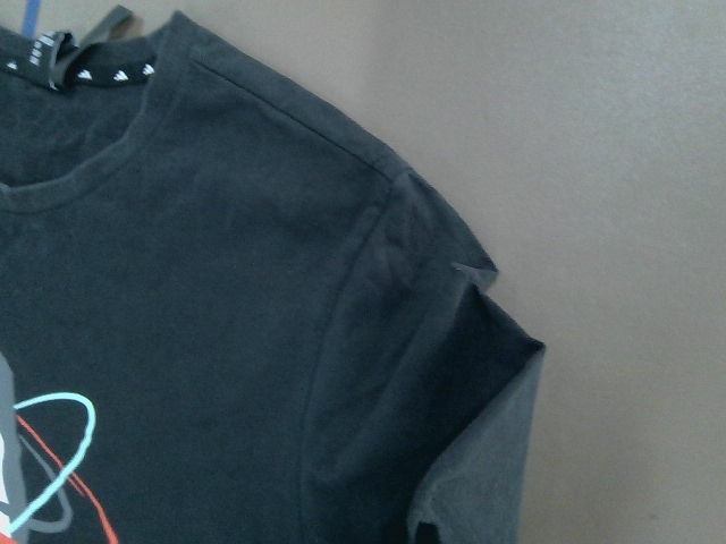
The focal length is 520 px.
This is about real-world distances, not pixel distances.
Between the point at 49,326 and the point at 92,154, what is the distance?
97mm

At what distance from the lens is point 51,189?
288mm

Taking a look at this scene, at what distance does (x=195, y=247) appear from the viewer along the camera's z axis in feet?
0.87

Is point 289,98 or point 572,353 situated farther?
point 289,98

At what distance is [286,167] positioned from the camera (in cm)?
25.7

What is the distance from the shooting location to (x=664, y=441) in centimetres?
21.0

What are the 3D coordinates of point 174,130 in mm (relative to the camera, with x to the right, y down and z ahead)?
(-99, -73, 274)

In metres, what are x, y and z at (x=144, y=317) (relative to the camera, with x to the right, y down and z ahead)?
(-0.112, 0.024, 0.267)

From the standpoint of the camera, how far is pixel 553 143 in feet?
0.75

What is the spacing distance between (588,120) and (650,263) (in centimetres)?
6.6

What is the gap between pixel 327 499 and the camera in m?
0.24

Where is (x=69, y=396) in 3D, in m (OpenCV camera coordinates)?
(-0.157, 0.067, 0.279)

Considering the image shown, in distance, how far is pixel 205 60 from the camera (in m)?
0.27

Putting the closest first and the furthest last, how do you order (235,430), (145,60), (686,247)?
(686,247)
(235,430)
(145,60)

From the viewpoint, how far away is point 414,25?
0.821ft

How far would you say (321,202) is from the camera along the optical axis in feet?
0.82

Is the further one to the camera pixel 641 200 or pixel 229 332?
pixel 229 332

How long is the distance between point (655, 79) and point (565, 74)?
36 millimetres

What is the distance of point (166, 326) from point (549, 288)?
0.18 m

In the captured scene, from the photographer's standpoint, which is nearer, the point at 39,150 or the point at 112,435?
the point at 112,435

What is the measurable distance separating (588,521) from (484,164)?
15.7 cm

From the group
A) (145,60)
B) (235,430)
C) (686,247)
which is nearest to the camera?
(686,247)

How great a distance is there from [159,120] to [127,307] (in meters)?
0.10
